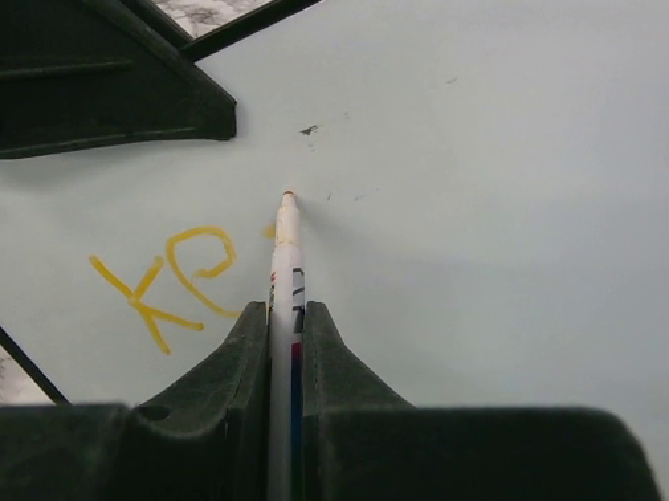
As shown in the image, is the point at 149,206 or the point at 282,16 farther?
the point at 149,206

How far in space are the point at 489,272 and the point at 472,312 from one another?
19mm

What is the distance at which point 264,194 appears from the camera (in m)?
0.181

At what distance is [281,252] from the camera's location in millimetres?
159

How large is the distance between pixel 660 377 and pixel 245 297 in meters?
0.182

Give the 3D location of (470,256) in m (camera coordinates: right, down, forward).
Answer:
(0.051, 0.002, 0.197)

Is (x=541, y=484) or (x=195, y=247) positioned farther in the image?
(x=195, y=247)

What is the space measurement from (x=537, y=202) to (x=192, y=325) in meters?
0.139

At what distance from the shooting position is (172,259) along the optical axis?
19.2cm

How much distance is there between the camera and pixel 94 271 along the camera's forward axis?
194mm

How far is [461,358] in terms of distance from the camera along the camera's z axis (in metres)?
0.220

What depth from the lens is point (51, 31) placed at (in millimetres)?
139

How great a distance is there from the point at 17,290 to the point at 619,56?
0.228m

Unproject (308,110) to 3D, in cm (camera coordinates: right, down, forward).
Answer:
(-0.9, -4.5, 16.8)

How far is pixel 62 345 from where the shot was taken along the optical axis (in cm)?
21.0

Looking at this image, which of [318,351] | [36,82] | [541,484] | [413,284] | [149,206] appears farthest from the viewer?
[413,284]

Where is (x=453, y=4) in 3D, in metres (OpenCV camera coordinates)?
(0.035, -0.073, 0.154)

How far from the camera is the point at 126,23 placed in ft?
0.468

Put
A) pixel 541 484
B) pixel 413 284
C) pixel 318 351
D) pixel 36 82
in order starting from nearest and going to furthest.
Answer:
1. pixel 541 484
2. pixel 318 351
3. pixel 36 82
4. pixel 413 284

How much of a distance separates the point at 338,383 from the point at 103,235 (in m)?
0.133

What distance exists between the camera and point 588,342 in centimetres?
21.9

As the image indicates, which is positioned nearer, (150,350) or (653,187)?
(653,187)

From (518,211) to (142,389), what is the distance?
169mm
